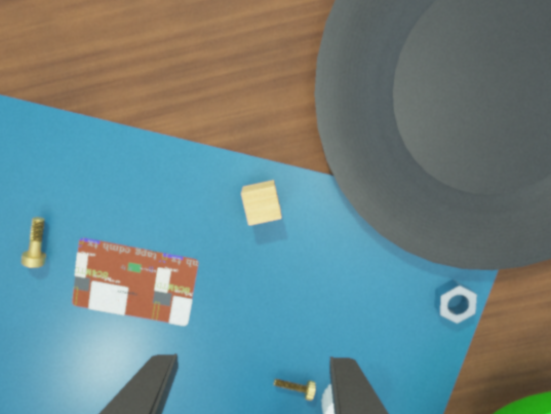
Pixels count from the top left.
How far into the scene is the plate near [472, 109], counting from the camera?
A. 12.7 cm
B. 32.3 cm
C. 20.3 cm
B. 32.3 cm
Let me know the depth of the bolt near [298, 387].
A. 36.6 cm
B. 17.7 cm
A. 36.6 cm
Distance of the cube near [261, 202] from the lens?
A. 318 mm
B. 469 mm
A. 318 mm
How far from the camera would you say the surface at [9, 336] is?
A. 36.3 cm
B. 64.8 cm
A. 36.3 cm
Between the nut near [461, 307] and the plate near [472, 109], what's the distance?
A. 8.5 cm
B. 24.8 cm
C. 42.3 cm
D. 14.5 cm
D. 14.5 cm
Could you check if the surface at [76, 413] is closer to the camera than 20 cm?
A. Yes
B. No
B. No
